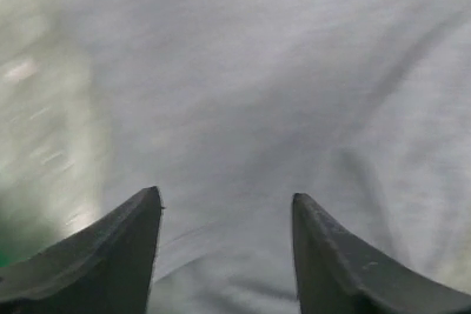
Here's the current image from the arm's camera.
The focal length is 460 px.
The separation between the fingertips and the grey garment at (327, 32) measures 6.5 in.
